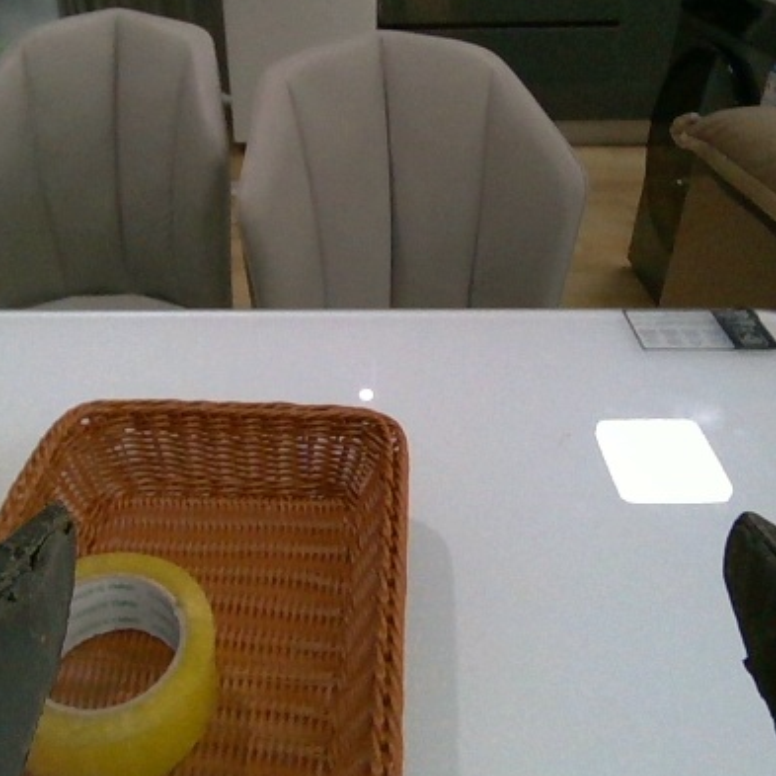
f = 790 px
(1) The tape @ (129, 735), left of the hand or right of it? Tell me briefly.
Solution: The tape @ (129, 735) is positioned to the gripper's left.
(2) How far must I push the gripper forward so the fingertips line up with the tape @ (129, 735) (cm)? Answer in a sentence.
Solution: Only counting the approach direction, the tape @ (129, 735) is forward of the fingertip plane by 15 cm.
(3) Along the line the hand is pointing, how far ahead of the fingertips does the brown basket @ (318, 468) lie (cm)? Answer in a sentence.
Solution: Projected onto the approach axis, the distance from the fingertips to the brown basket @ (318, 468) comes to 36 cm.
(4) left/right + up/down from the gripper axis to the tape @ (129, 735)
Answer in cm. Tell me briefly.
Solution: You'd move 10 cm to the left and 27 cm down.
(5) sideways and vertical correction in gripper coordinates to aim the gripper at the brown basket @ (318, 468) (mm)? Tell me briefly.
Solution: Move 21 mm to the left and 270 mm down.
